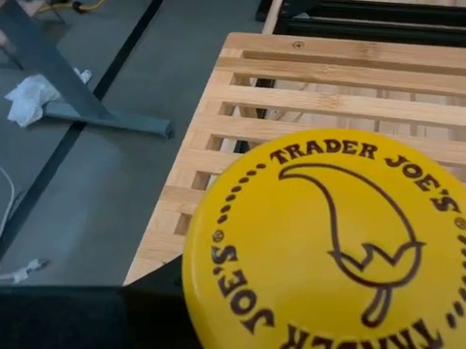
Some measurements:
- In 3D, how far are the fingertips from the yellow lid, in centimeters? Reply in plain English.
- Around 5.1 centimetres to the yellow lid.
